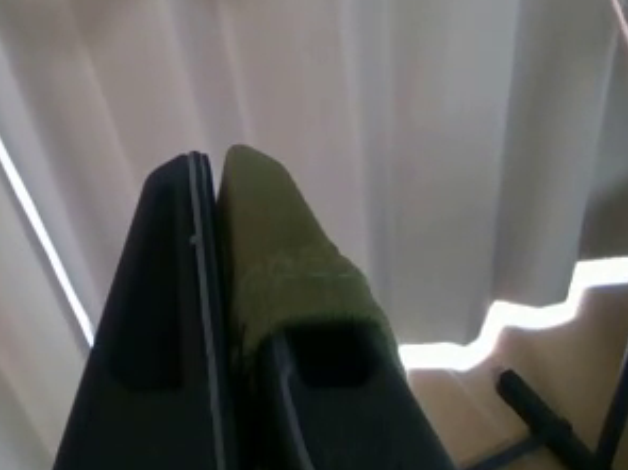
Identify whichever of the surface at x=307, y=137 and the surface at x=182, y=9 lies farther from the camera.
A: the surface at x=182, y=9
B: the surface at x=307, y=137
B
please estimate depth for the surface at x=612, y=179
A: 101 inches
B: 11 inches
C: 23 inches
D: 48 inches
D
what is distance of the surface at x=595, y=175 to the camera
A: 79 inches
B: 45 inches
B
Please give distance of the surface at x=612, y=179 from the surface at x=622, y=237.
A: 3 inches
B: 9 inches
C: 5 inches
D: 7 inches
D
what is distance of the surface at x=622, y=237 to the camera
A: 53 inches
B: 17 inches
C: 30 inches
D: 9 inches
A
